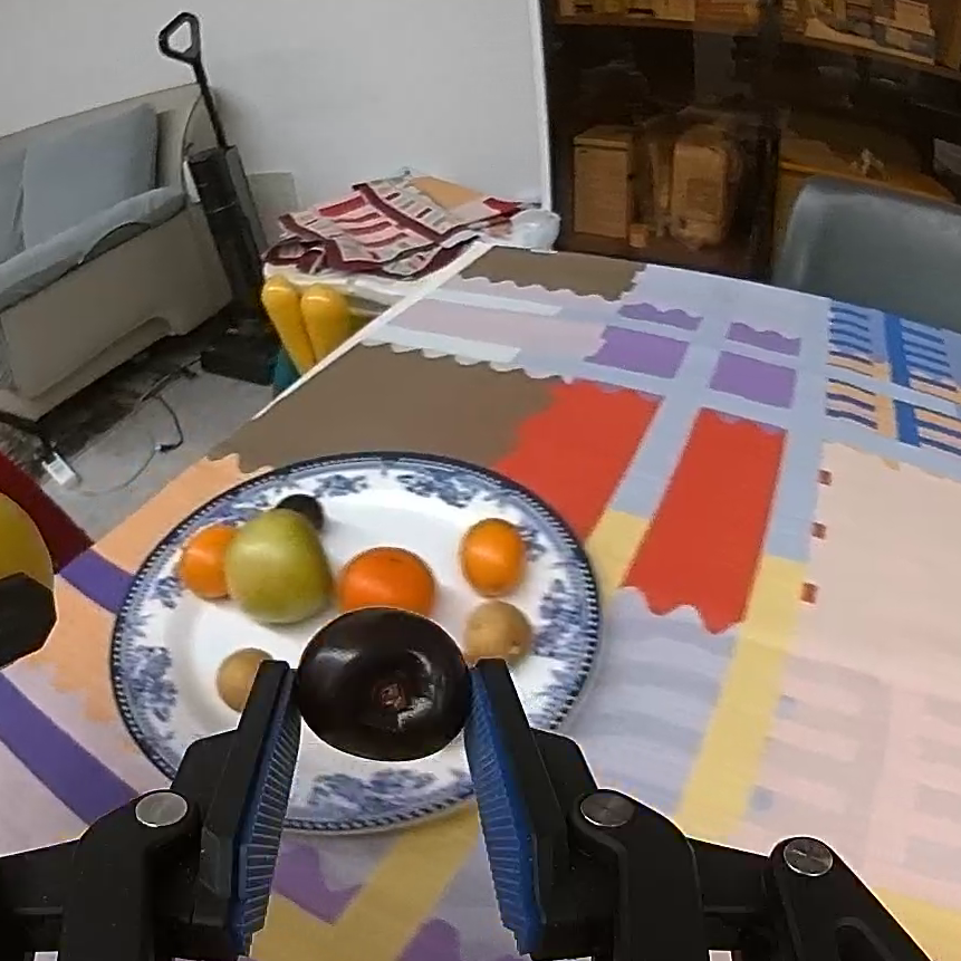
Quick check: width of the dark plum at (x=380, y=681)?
Approximately 29 millimeters
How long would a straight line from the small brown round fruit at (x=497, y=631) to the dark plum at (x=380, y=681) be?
Approximately 163 millimeters
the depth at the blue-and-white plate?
Approximately 361 millimeters
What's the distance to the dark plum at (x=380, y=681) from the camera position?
Approximately 106 millimeters
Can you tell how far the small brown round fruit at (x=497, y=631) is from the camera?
Approximately 261 millimeters
